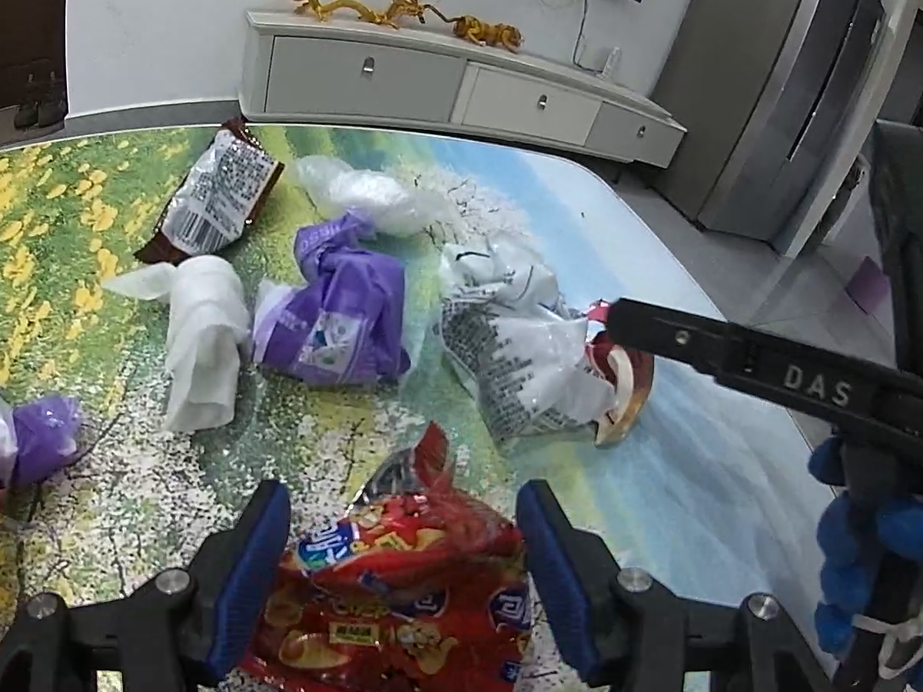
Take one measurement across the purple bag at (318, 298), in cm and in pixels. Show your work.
True size ≈ 4.9 cm
Edge pixels: (257, 302), (403, 294)
Apparent size = √((403 − 257)² + (302 − 294)²) = 146 px
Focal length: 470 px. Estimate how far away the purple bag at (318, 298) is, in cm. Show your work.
Distance from the camera = focal length × true size / apparent size = 470 × 4.9 / 146 = 15.8 cm
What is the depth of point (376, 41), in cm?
107.3
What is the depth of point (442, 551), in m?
0.09
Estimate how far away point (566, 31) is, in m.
1.45
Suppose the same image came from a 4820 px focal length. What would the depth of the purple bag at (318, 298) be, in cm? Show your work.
Distance from the camera = focal length × true size / apparent size = 4820 × 4.9 / 146 = 161.8 cm
